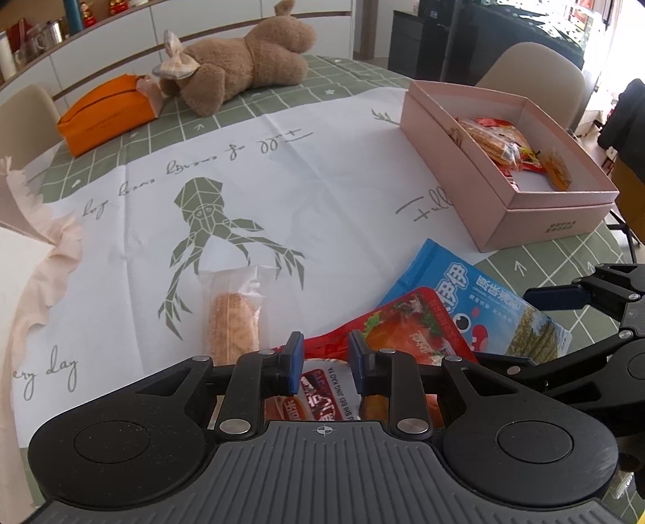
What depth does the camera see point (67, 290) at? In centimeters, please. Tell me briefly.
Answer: The z-distance from the camera to point (67, 290) is 20.1 cm.
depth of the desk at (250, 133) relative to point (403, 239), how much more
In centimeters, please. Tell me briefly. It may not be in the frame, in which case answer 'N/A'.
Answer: The extra depth of the desk at (250, 133) over point (403, 239) is 8.9 cm.
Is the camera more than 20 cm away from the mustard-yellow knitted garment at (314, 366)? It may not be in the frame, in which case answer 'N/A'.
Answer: N/A
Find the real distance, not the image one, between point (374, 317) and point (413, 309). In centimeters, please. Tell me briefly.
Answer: Straight-line distance, point (374, 317) to point (413, 309): 2.3 cm.
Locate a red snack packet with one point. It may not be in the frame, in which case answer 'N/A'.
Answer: (407, 335)
